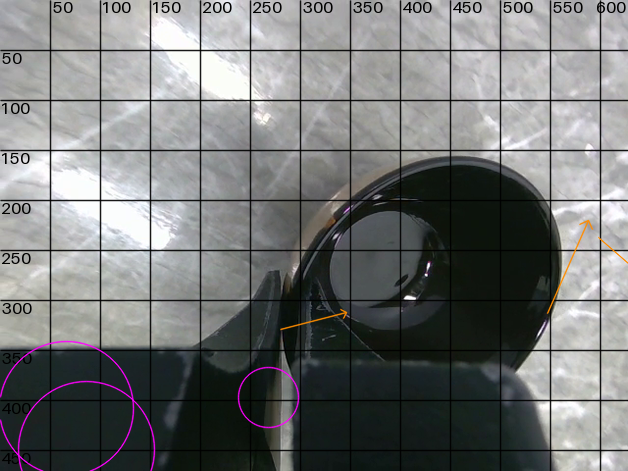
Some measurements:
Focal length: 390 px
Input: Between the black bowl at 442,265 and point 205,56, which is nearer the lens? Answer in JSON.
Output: {"estimate": "point 205,56"}
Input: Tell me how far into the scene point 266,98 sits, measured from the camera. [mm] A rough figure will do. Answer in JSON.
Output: {"estimate_mm": 168}
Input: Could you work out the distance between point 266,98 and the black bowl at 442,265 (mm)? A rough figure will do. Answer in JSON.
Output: {"estimate_mm": 116}
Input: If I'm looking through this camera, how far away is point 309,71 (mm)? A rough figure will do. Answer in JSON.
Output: {"estimate_mm": 169}
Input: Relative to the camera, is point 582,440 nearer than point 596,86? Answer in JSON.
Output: {"estimate": false}
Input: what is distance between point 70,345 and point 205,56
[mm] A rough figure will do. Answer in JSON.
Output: {"estimate_mm": 145}
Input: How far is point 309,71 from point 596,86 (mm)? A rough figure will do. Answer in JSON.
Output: {"estimate_mm": 158}
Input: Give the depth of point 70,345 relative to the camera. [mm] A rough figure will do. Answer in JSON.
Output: {"estimate_mm": 179}
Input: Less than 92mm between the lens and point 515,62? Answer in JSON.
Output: {"estimate": false}
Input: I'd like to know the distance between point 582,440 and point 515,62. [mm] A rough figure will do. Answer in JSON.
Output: {"estimate_mm": 274}
